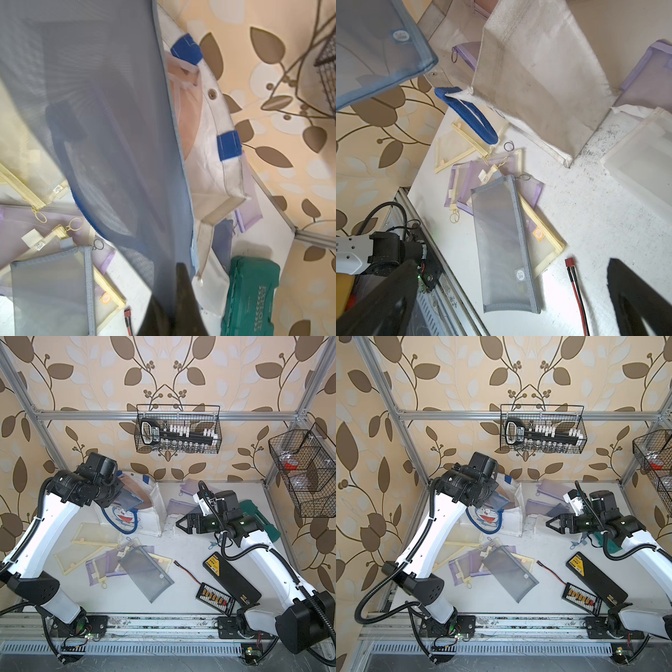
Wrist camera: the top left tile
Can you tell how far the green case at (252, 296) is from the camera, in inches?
21.2 in
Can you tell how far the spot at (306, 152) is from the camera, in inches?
19.0 in
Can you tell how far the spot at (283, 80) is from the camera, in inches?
15.4 in
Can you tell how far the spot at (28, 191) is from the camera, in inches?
13.4 in
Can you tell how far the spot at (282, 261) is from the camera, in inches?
27.7 in
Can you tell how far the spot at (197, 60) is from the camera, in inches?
9.9 in
